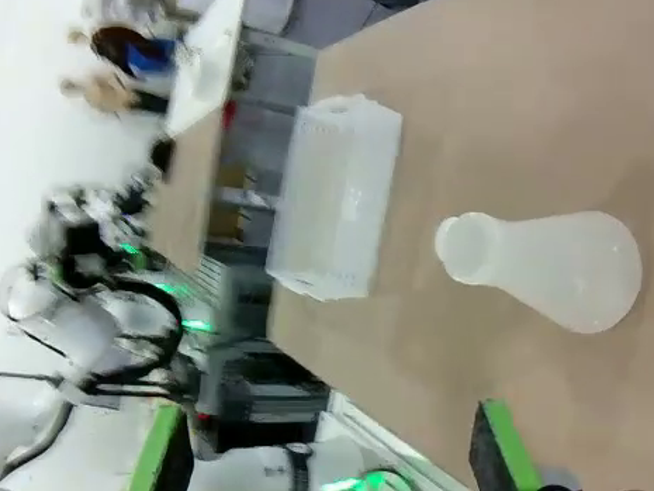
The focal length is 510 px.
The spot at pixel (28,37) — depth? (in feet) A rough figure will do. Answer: 13 ft.
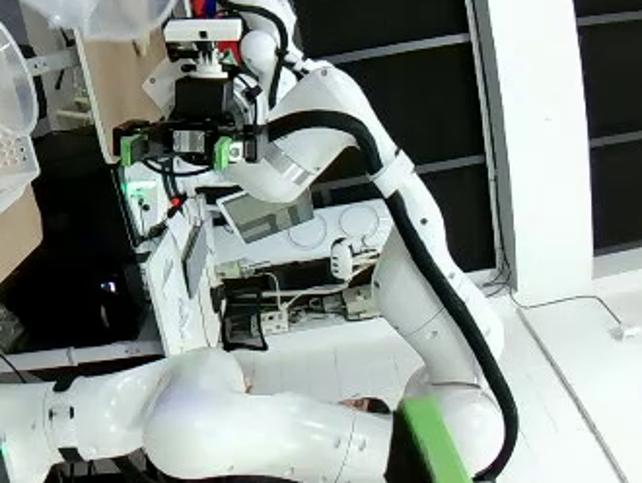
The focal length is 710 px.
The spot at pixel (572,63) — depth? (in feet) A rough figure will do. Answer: 15 ft.
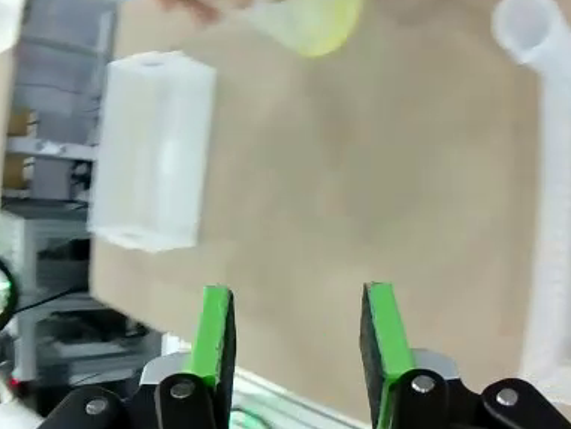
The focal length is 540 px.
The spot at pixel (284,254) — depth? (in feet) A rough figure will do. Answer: 2 ft.
